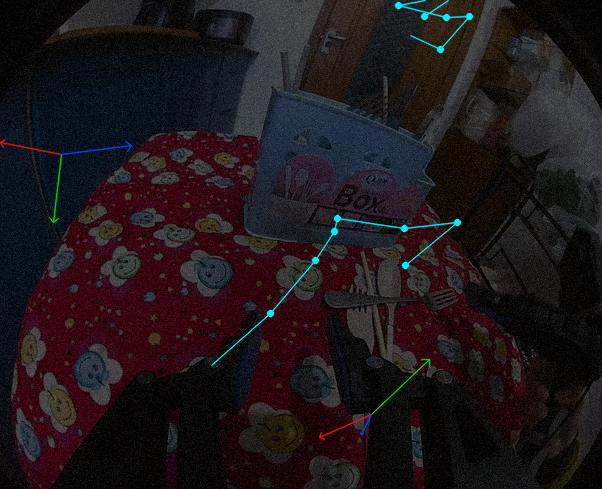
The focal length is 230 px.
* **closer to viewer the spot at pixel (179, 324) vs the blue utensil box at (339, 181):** the spot at pixel (179, 324)
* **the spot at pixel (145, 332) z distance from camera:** 125 millimeters
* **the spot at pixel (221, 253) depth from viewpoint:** 184 millimeters
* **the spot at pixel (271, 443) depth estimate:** 105 millimeters
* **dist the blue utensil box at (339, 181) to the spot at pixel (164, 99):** 709 millimeters
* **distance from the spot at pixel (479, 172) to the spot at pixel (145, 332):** 1167 millimeters
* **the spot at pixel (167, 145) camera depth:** 318 millimeters
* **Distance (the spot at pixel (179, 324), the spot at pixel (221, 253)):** 69 millimeters
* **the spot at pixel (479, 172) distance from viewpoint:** 729 millimeters
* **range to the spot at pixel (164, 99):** 521 millimeters
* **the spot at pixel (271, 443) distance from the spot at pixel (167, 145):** 421 millimeters
